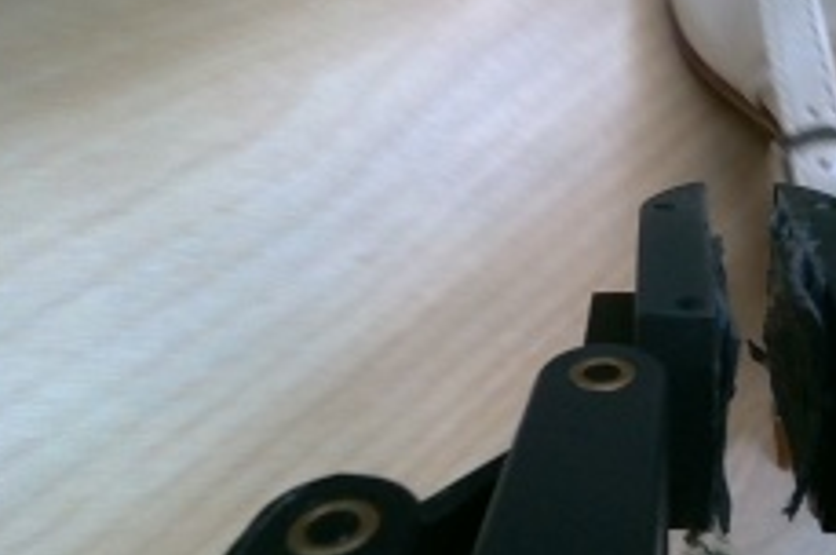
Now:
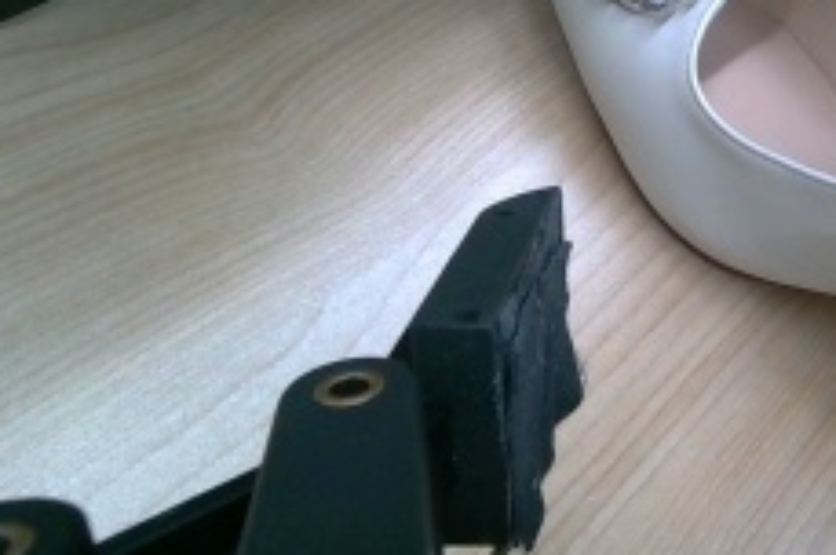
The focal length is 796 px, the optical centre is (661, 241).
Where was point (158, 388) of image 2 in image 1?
[109, 154]
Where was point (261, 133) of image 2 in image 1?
out of view
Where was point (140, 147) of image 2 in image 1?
out of view
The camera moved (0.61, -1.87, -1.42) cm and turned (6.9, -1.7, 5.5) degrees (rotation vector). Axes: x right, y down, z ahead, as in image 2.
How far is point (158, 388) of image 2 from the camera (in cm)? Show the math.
Match in image 1: (109, 154)
Lens distortion: small
Without the rotation = (109, 154) rotated by (-6.9, 1.7, -5.5) degrees = (143, 302)
Parallax in y = 302 − 388 = -86 px
Pixels from centre = 302 − 241 = 61 px
Depth = (focal length × move down − pixels from centre × move ahead) / parallax = (796 × (-1.87) − 61 × (-1.42)) / (-86) = (-1488.52 − (-86.62)) / (-86) = -1401.9 / (-86) = 16.3 cm
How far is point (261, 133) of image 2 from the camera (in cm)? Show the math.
Match in image 1: out of view, so can't triangulate
Estimated depth ≈ 18.6 cm
